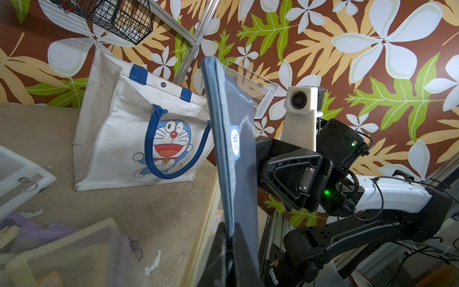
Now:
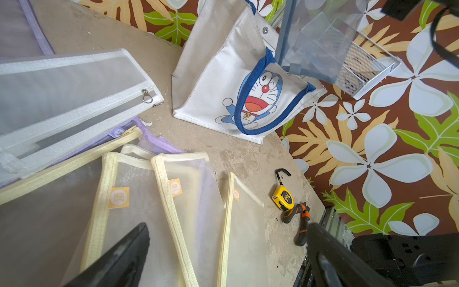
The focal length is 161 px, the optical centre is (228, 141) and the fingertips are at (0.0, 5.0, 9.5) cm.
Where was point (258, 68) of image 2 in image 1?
[152, 121]
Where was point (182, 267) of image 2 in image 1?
out of view
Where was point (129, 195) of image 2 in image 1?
out of view
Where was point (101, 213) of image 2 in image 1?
out of view
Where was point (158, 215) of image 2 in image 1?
out of view
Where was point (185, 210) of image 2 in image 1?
out of view
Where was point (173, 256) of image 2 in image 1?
out of view
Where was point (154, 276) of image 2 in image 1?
out of view
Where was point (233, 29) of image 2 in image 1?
[115, 97]
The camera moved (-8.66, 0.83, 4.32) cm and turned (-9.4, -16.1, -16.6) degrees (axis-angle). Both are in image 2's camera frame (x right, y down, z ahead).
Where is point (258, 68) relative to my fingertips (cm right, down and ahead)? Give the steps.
In image 1: (152, 121)
Lens distortion: small
Corrected for the turn = (152, 121) rotated by (9.4, 16.1, 16.6) degrees = (212, 82)
Disparity in x = 212 - 258 = -46 px
Pixels from centre = 212 - 228 = -16 px
Depth = (focal length * move right - pixels from centre * move ahead) / disparity = (161 * (-8.66) - (-16) * 4.32) / (-46) = (-1394.26 - (-69.12)) / (-46) = -1325.14 / (-46) = 28.8 cm
Right of the camera ≈ 5.3 cm
Down from the camera ≈ -12.3 cm
From the fingertips = (right, down, depth) - fingertips = (5.3, -12.3, 28.8) - (0.0, 5.0, 9.5) = (5.3, -17.3, 19.3) cm
Would the fingertips close on that exact spot? no
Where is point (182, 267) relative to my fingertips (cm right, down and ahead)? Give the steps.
In image 1: out of view, so can't triangulate
Estimated depth ≈ 18.4 cm
Right of the camera ≈ -5.3 cm
Down from the camera ≈ 13.5 cm
From the fingertips = (right, down, depth) - fingertips = (-5.3, 13.5, 18.4) - (0.0, 5.0, 9.5) = (-5.3, 8.5, 8.9) cm
Would the fingertips close on that exact spot? no
